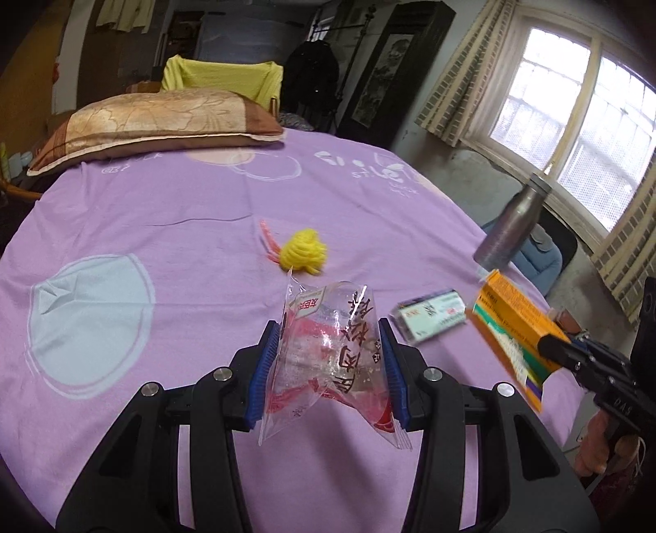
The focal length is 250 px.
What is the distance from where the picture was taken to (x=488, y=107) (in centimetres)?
110.9

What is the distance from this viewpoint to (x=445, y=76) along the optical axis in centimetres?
105.9

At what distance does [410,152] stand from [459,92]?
26.31 inches

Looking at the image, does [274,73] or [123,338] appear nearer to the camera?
[123,338]

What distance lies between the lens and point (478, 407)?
6.0 cm

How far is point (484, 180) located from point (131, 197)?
5.014 ft

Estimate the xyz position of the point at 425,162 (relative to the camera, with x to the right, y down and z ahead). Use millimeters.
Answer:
(673, -690, 1563)

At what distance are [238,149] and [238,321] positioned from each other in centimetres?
43.0

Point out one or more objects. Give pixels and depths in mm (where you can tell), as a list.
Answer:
- purple bedsheet (164,213): 268 mm
- window (574,107)
- white flat carton (431,314): 250 mm
- yellow-draped chair (222,76): 842 mm
- clear plastic food bag (328,361)
- yellow crumpled wad (304,250): 252 mm

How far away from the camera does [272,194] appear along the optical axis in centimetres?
37.7

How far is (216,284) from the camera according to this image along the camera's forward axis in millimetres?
222

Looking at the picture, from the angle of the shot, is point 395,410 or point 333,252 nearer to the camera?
point 395,410

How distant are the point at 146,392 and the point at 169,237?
0.761ft

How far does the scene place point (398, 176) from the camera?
2.143ft

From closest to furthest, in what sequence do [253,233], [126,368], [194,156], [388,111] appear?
1. [126,368]
2. [253,233]
3. [194,156]
4. [388,111]

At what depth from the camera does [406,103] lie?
1513mm

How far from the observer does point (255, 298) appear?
0.226m

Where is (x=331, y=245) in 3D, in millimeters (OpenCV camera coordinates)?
(3, -21, 320)
